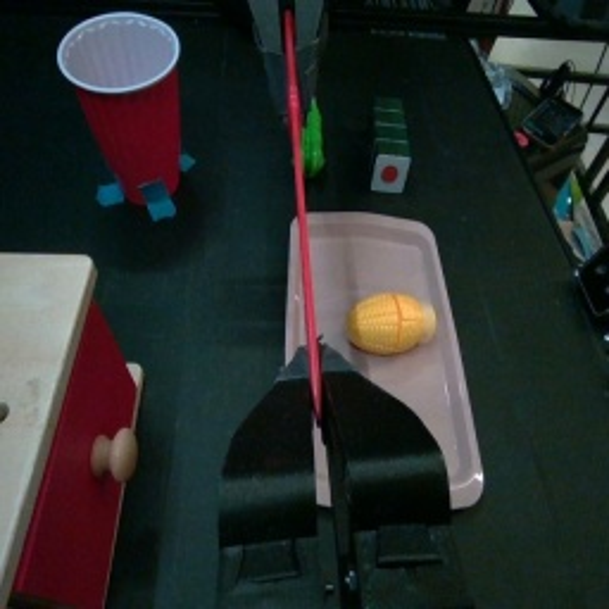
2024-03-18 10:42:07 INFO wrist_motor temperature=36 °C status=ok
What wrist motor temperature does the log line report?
36 °C
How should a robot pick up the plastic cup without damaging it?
Grip it gently by the sides so the thin plastic doesn't get crushed.
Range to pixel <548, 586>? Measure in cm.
25.7 centimeters.
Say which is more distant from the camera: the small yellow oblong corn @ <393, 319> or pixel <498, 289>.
Pixel <498, 289>.
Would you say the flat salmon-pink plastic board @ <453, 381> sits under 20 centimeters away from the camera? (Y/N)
N.
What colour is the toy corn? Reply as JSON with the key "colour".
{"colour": "yellow"}
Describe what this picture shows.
A gripper hangs over a dark tabletop that holds a tray with a toy corn on it, a plastic cup, a small block-shaped object, a bright object partly hidden behind the gripper, and a wooden box with a knob.
